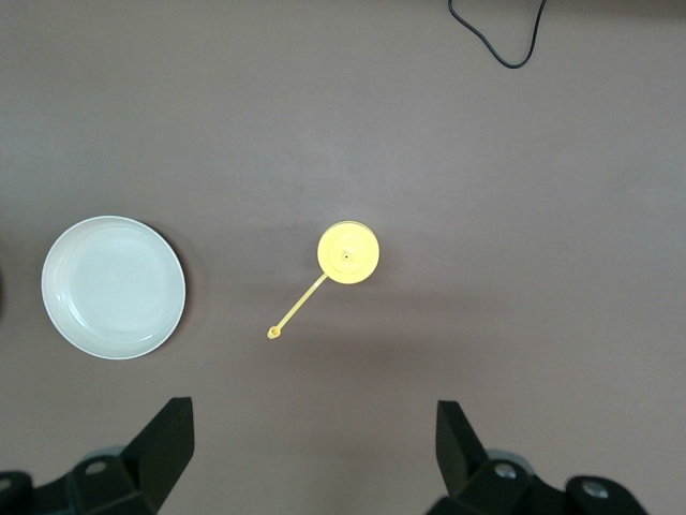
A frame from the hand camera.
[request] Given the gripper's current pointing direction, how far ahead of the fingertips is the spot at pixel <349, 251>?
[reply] 0.252 m
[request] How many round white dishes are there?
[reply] Just one
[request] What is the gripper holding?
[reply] Nothing
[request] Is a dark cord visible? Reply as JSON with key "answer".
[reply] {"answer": "yes"}
